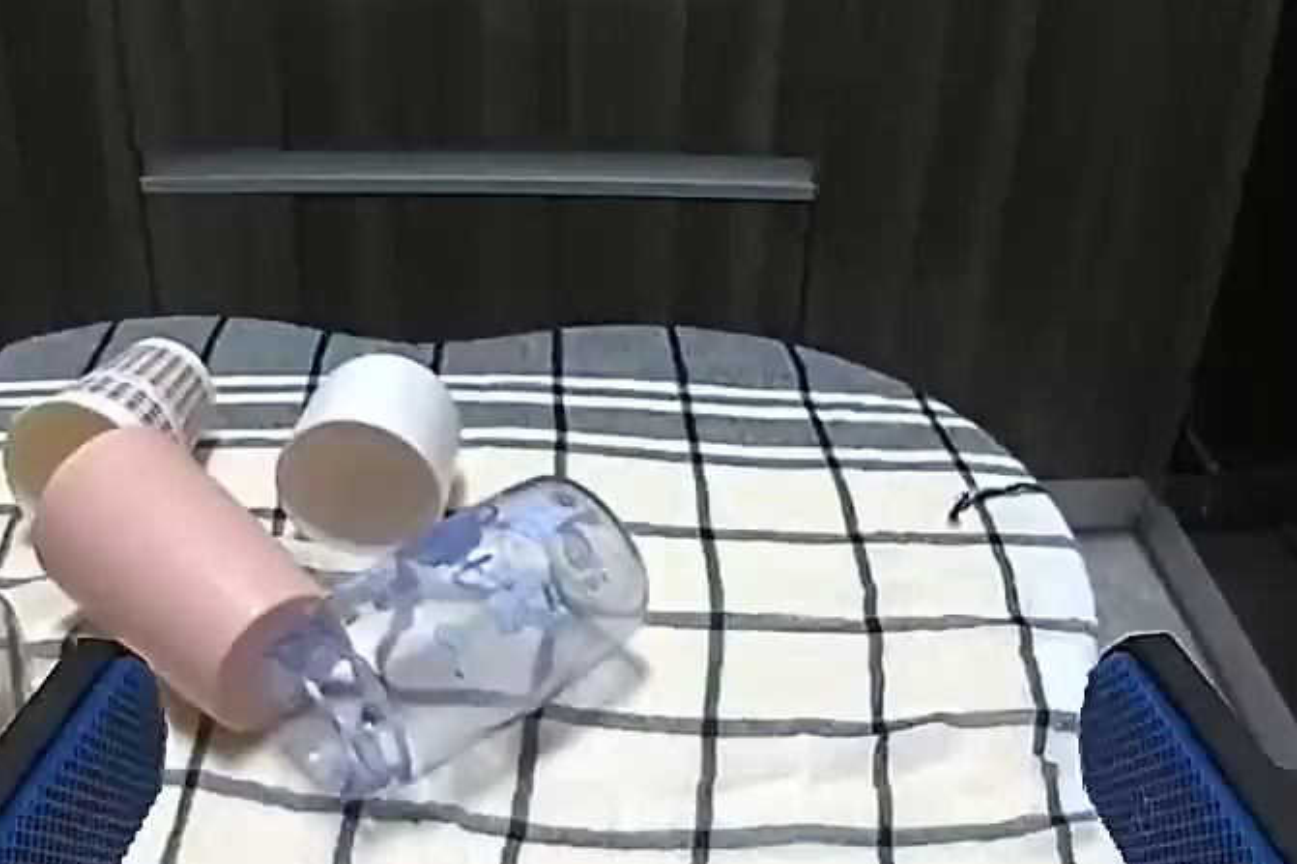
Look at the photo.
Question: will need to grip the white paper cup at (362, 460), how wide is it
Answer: 6.3 cm.

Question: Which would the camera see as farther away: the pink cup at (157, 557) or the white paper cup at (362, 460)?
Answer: The white paper cup.

